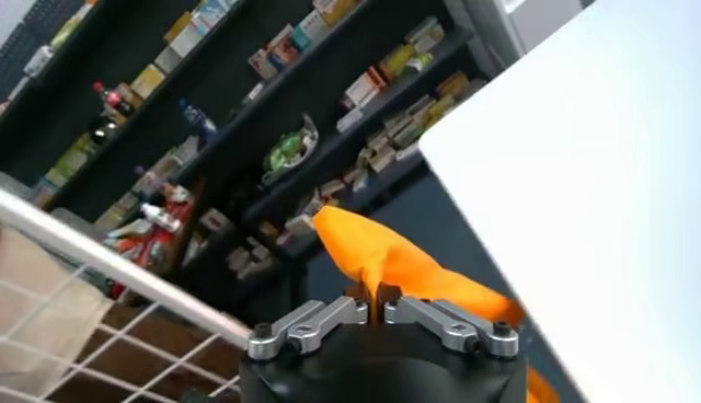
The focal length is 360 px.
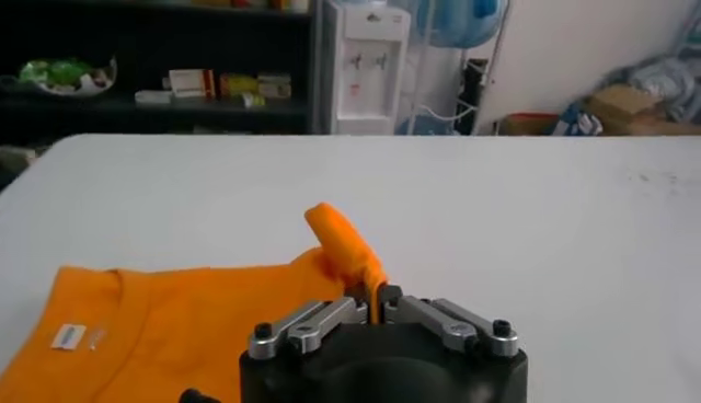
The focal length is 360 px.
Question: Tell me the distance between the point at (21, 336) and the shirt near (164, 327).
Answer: Approximately 0.10 m.

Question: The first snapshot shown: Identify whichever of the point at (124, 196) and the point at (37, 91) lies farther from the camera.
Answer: The point at (124, 196) is more distant.

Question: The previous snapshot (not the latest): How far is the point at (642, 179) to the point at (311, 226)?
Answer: Around 1.77 m.

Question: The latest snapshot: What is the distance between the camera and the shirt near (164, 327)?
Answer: Roughly 0.27 m from the viewpoint.

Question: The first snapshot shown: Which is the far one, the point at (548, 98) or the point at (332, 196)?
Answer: The farther one is the point at (332, 196).

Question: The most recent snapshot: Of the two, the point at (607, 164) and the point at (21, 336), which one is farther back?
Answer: the point at (607, 164)

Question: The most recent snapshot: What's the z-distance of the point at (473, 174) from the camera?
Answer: Estimated at 0.52 m.

